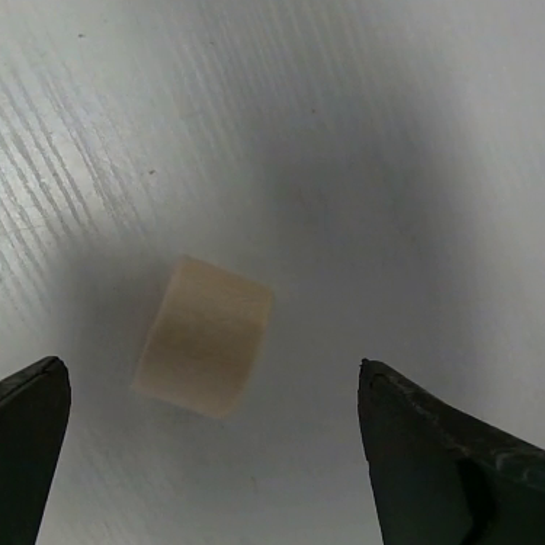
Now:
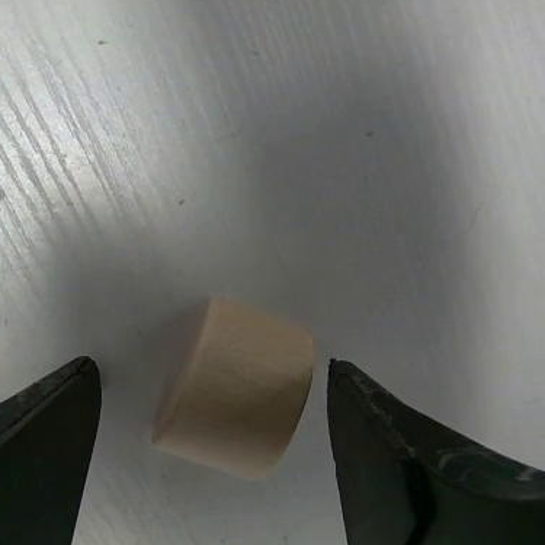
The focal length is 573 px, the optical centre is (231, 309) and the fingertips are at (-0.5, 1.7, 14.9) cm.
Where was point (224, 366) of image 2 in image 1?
[191, 310]
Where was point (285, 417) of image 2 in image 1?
[244, 355]
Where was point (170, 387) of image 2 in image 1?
[145, 334]
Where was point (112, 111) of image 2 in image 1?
[91, 93]
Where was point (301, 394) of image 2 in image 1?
[258, 335]
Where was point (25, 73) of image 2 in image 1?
[16, 62]
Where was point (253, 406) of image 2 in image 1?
[216, 345]
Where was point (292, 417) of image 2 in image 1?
[251, 354]
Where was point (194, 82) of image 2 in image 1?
[160, 68]
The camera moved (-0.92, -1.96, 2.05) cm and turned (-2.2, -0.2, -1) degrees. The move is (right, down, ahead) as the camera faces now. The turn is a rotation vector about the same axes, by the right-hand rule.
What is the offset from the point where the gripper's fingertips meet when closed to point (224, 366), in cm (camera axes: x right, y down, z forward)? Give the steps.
Match in image 1: (191, 310)
Lens distortion: small
With the camera's turn undone = (191, 310) rotated by (2.2, 0.2, 1) degrees = (193, 287)
Shift in y = 287 - 366 = -79 px
Pixels from centre = 287 - 309 = -22 px
Depth = (focal length * move down - pixels from centre * move ahead) / shift = (573 * (-1.96) - (-22) * 2.05) / (-79) = (-1123.08 - (-45.1)) / (-79) = -1077.98 / (-79) = 13.6 cm
Right of the camera = (x - centre x) * depth / focal length = (224 - 231) * 13.6 / 573 = -0.2 cm
Down from the camera = (y - centre y) * depth / focal length = (366 - 309) * 13.6 / 573 = 1.4 cm
From the fingertips = (right, down, depth) - fingertips = (-0.2, 1.4, 13.6) - (-0.5, 1.7, 14.9) = (0.3, -0.3, -1.3) cm
Between the fingers? maybe
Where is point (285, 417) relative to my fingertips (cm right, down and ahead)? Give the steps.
Match in image 1: (244, 355)
Lens distortion: small
With the camera's turn undone = (244, 355) rotated by (2.2, 0.2, 1) degrees = (245, 333)
Shift in y = 333 - 417 = -84 px
Pixels from centre = 333 - 309 = 24 px
Depth = (focal length * move down - pixels from centre * move ahead) / shift = (573 * (-1.96) - 24 * 2.05) / (-84) = (-1123.08 - 49.2) / (-84) = -1172.28 / (-84) = 14.0 cm
Right of the camera = (x - centre x) * depth / focal length = (285 - 231) * 14.0 / 573 = 1.3 cm
Down from the camera = (y - centre y) * depth / focal length = (417 - 309) * 14.0 / 573 = 2.6 cm
From the fingertips = (right, down, depth) - fingertips = (1.3, 2.6, 14.0) - (-0.5, 1.7, 14.9) = (1.8, 0.9, -0.9) cm
Between the fingers? yes
